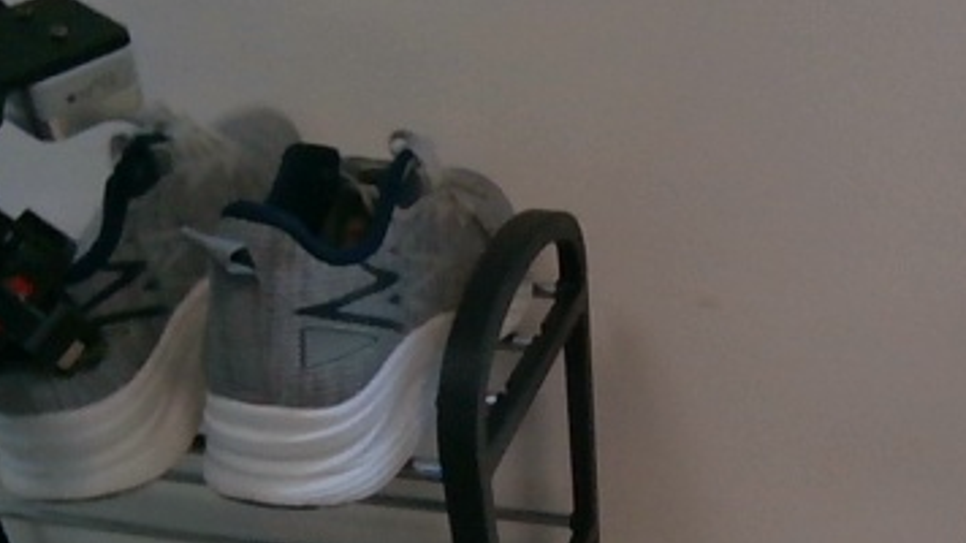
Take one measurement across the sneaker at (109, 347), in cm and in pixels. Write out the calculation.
Real size ≈ 15.4 cm
Opposite edges: (58, 497), (187, 119)
Apparent size = sqrt((187 - 58)^2 + (497 - 119)^2) = 399 px
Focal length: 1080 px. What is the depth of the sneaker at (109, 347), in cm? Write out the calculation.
Distance = focal length * real size / apparent size = 1080 * 15.4 / 399 = 41.7 cm
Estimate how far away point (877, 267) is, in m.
0.59
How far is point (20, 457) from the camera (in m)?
0.40
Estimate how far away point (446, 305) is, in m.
0.44
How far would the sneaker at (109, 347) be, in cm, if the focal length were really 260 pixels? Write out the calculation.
Distance = focal length * real size / apparent size = 260 * 15.4 / 399 = 10.0 cm
